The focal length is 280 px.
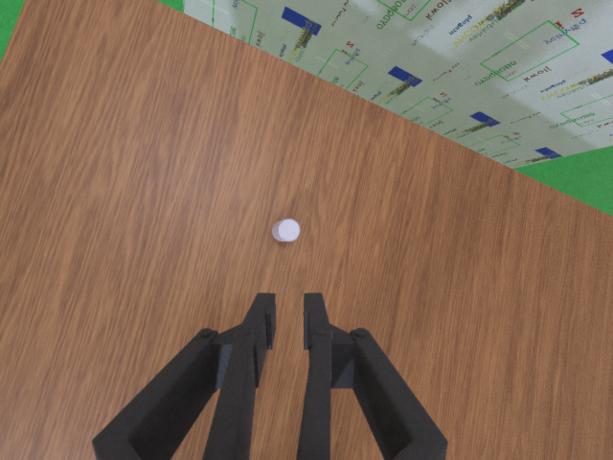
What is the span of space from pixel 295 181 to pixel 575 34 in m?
0.661

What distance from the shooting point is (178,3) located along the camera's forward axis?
1.126 m

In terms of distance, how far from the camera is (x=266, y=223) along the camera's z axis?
0.912ft

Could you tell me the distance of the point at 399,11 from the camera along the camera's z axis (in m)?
0.573

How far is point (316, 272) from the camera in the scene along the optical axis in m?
0.294

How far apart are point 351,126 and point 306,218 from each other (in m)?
0.117

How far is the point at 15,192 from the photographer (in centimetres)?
21.3

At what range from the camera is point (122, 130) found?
23.8 cm

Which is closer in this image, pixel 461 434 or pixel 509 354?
pixel 461 434

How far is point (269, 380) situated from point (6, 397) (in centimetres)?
19.6

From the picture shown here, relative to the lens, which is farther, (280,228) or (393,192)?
(393,192)

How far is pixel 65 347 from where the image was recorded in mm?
220

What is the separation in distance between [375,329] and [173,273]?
0.217 metres

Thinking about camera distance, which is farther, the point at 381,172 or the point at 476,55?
the point at 476,55

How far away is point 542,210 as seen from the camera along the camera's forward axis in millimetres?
422

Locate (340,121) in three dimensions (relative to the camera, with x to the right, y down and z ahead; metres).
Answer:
(0.037, -0.119, 0.310)

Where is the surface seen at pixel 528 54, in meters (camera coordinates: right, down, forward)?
(0.470, -0.373, 0.602)

